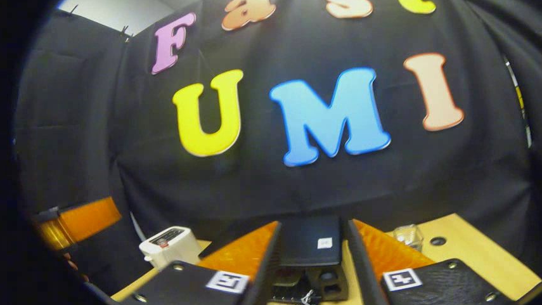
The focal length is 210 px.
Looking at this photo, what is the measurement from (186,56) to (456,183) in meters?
1.227

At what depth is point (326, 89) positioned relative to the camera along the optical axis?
60.3 cm

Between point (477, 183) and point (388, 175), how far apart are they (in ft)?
1.344

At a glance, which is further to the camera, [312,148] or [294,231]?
[312,148]

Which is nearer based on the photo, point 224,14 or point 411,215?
point 411,215

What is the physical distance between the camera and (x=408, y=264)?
0.065 meters

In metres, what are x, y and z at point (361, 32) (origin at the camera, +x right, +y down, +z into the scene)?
(0.299, -0.483, 0.548)

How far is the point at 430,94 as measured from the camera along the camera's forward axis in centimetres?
49.8

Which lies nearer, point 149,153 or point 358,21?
point 358,21

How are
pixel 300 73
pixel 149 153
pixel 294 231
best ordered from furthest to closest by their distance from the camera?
pixel 149 153
pixel 300 73
pixel 294 231

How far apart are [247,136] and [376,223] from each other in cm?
56.8

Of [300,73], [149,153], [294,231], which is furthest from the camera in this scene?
[149,153]

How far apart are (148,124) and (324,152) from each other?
0.738 meters

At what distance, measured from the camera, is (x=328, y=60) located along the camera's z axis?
1.944ft

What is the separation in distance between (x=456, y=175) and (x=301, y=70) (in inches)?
27.83

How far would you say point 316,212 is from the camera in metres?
0.655

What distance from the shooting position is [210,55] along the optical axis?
710 millimetres

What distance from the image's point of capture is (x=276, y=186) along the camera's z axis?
0.682 m

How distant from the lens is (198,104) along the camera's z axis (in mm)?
732

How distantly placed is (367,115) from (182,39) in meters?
0.887

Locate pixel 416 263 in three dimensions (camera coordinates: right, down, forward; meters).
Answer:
(0.063, 0.062, 0.063)

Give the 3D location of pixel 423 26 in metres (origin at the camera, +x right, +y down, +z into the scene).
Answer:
(0.557, -0.554, 0.465)

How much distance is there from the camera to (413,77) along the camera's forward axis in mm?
512
